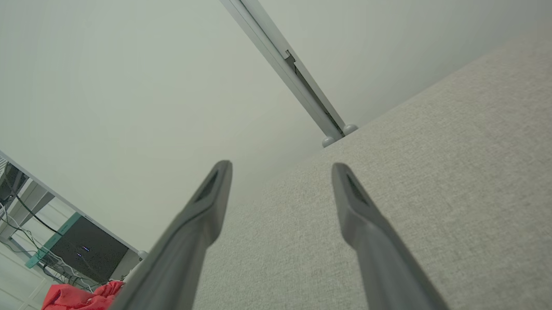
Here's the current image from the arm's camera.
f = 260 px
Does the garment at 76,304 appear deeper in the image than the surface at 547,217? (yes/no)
Yes.
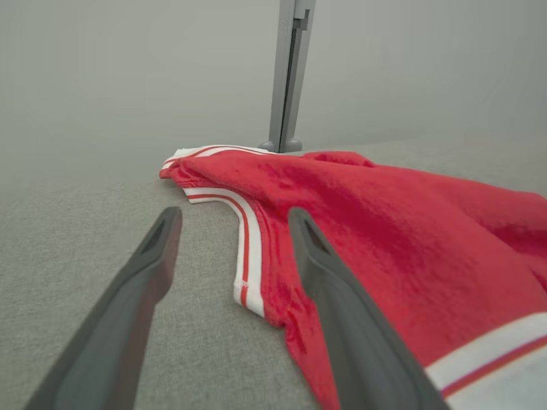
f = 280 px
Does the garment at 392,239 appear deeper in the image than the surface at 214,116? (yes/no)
No.
